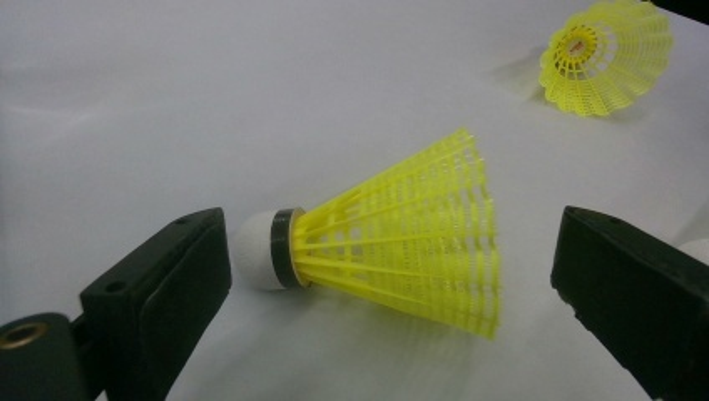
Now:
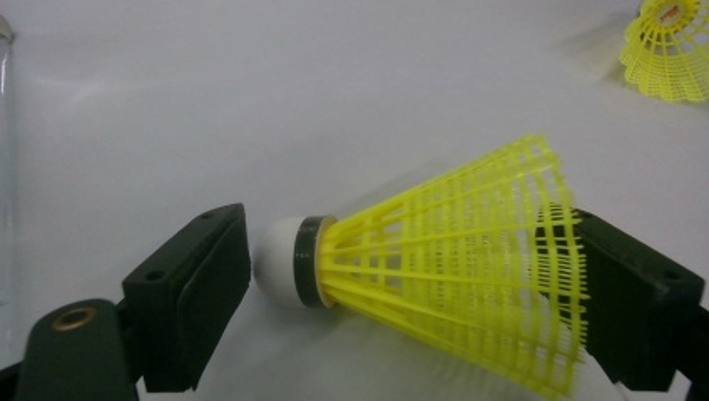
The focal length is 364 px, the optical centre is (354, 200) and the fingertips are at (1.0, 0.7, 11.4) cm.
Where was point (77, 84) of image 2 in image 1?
[66, 112]
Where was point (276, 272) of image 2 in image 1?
[255, 258]
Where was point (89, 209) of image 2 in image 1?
[76, 219]
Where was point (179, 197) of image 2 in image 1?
[165, 202]
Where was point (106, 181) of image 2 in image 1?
[93, 193]
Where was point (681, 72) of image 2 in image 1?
[590, 93]
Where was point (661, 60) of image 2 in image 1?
[573, 84]
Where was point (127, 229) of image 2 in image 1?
[115, 233]
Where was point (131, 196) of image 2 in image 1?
[118, 204]
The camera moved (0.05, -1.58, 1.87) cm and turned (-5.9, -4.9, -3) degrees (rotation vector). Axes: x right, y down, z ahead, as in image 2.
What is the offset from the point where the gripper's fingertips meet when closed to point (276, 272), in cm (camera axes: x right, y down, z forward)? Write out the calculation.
Match in image 1: (255, 258)
Lens distortion: small
Corrected for the turn = (255, 258) rotated by (5.9, 4.9, 3) degrees = (287, 215)
Shift in y = 215 - 272 = -57 px
Pixels from centre = 215 - 200 = 15 px
Depth = (focal length · move down - pixels from centre · move ahead) / shift = (364 · (-1.58) - 15 · 1.87) / (-57) = (-575.12 - 28.05) / (-57) = -603.17 / (-57) = 10.6 cm
Right of the camera = (x - centre x) · depth / focal length = (276 - 354) · 10.6 / 364 = -2.3 cm
Down from the camera = (y - centre y) · depth / focal length = (272 - 200) · 10.6 / 364 = 2.1 cm
Offset = (right, down, depth) - fingertips = (-2.3, 2.1, 10.6) - (1.0, 0.7, 11.4) = (-3.3, 1.4, -0.8) cm
Between the fingers? maybe
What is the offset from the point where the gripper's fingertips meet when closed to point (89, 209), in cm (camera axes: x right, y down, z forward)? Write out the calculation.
Match in image 1: (76, 219)
Lens distortion: small
Corrected for the turn = (76, 219) rotated by (5.9, 4.9, 3) degrees = (122, 168)
Shift in y = 168 - 209 = -41 px
Pixels from centre = 168 - 200 = -32 px
Depth = (focal length · move down - pixels from centre · move ahead) / shift = (364 · (-1.58) - (-32) · 1.87) / (-41) = (-575.12 - (-59.84)) / (-41) = -515.28 / (-41) = 12.6 cm
Right of the camera = (x - centre x) · depth / focal length = (89 - 354) · 12.6 / 364 = -9.2 cm
Down from the camera = (y - centre y) · depth / focal length = (209 - 200) · 12.6 / 364 = 0.3 cm
Offset = (right, down, depth) - fingertips = (-9.2, 0.3, 12.6) - (1.0, 0.7, 11.4) = (-10.2, -0.4, 1.2) cm
Between the fingers? no
